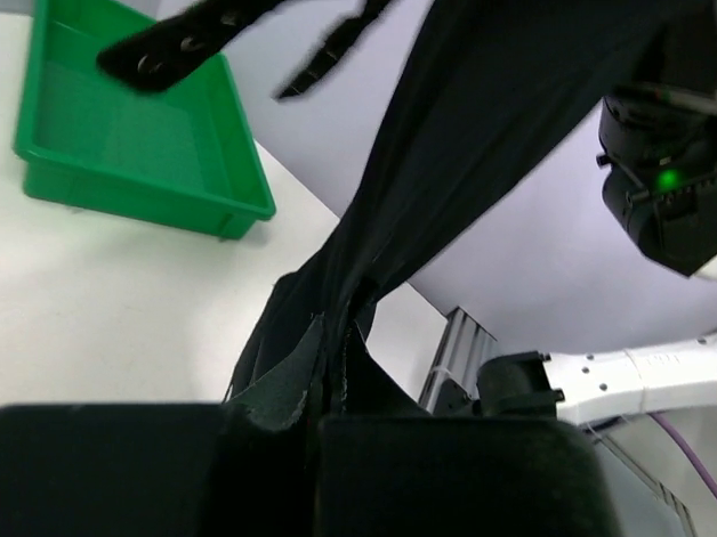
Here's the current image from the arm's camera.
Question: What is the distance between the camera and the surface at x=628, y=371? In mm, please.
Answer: 422 millimeters

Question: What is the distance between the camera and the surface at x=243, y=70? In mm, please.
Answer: 728 millimeters

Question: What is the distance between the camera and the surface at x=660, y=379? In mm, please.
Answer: 409 millimeters

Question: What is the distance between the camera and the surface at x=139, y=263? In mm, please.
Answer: 428 millimeters

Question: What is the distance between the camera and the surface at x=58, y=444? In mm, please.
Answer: 32 millimeters

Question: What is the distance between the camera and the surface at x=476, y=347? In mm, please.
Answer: 725 millimeters

